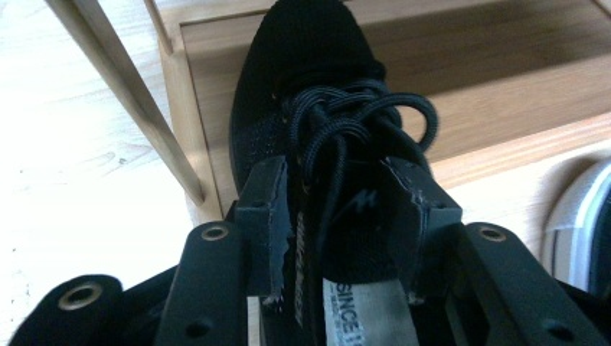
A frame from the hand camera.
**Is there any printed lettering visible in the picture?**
Yes, the word "SINCE" can be read on a light-coloured patch.

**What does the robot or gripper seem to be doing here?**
Gripping a shoe at a wooden rack

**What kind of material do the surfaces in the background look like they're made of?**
Light-coloured wood

**Say the depth of the black shoe at (x=316, y=108). Round it. Use a full sentence.**
Along the camera's viewing axis, the black shoe at (x=316, y=108) is 5 inches out.

